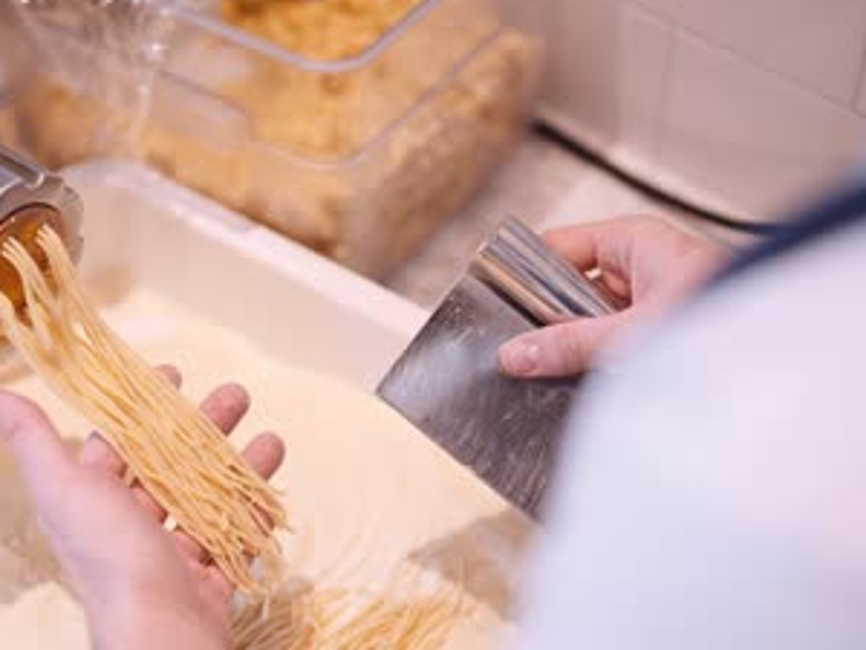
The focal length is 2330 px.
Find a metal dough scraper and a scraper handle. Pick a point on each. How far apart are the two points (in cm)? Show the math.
Metal dough scraper: at (471, 365), depth ≈ 110.2 cm
Scraper handle: at (538, 278), depth ≈ 111.1 cm
Offset in the image plane ≈ 5.2 cm
Depth offset = 111.1 - 110.2 = 0.9 cm
Straight-line distance = sqrt(offset in the image plane^2 + depth offset^2) = sqrt(5.2^2 + 0.9^2) = 5.3 cm
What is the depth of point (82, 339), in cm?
113.0
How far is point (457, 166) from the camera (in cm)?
135.4
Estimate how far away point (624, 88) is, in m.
1.39
